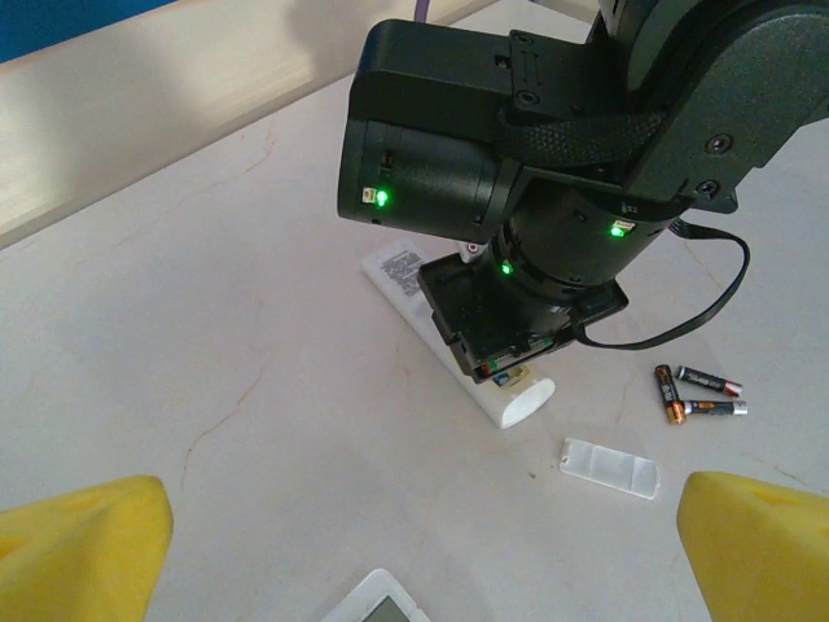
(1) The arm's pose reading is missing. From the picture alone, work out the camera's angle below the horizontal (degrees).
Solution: 54
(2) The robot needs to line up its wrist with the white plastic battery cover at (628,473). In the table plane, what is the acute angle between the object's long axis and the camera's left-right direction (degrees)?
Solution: 20
